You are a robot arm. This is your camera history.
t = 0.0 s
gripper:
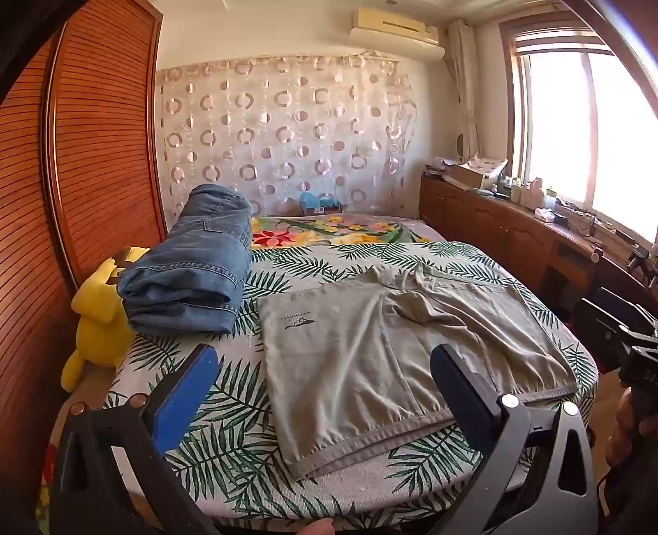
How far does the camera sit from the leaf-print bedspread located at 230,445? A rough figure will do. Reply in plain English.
I'd estimate 7 inches.
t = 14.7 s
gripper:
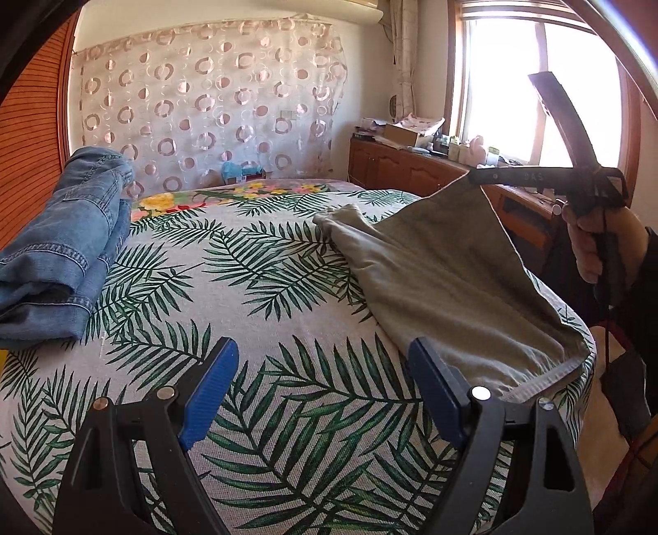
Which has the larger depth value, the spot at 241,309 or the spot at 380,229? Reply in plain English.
Probably the spot at 380,229.
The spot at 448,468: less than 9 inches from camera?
Yes
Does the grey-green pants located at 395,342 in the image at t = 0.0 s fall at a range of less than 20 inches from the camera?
Yes
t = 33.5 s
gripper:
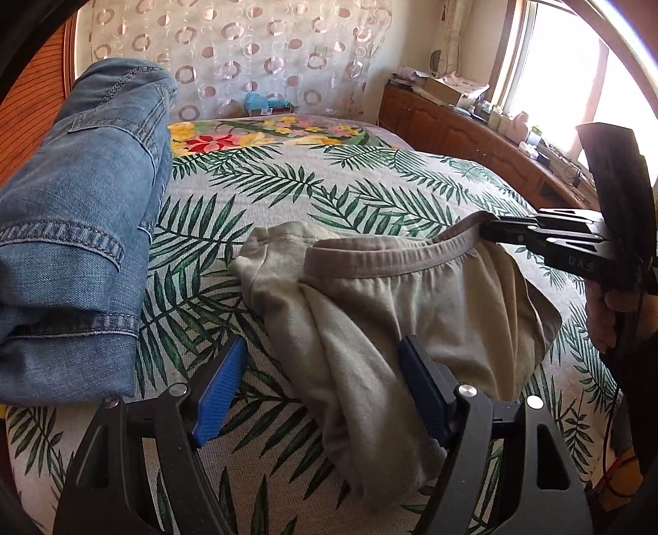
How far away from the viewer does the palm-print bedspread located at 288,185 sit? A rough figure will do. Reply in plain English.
The depth is 9 inches.
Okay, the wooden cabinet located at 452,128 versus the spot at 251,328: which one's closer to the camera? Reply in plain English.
The spot at 251,328 is in front.
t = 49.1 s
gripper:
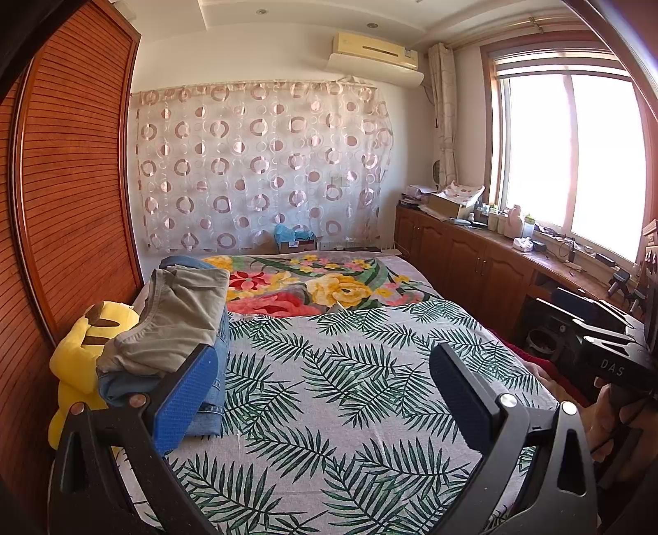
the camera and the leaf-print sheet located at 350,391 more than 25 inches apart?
No
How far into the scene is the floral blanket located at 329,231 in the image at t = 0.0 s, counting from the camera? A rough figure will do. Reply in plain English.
It's about 53 inches away.
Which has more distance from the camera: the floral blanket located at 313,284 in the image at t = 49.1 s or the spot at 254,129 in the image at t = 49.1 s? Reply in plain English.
The spot at 254,129 in the image at t = 49.1 s is deeper.
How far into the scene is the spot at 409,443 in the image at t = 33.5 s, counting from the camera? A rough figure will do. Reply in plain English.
3 inches.
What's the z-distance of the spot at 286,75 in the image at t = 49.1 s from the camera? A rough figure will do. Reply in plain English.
Estimated at 62 inches.
